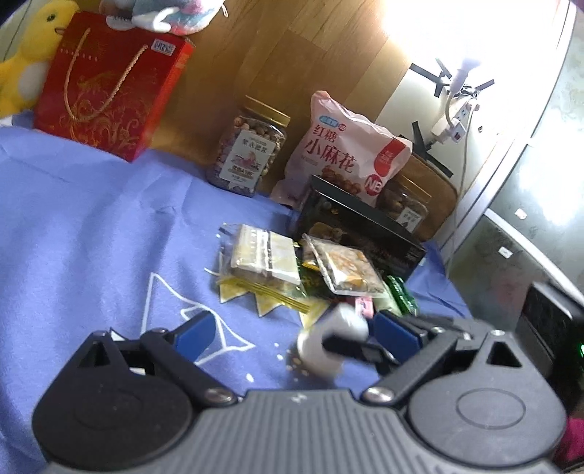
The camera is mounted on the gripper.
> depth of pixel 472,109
Looks like 17.9 inches.
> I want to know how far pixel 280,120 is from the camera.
Approximately 16.0 inches.
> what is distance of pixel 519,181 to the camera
Somewhere near 22.2 inches.
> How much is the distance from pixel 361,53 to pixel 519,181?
About 22.0 inches, straight-line.
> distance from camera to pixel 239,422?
The depth is 2.0 inches.
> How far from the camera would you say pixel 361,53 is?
Maybe 16.4 inches.
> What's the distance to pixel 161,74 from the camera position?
Approximately 10.7 inches.
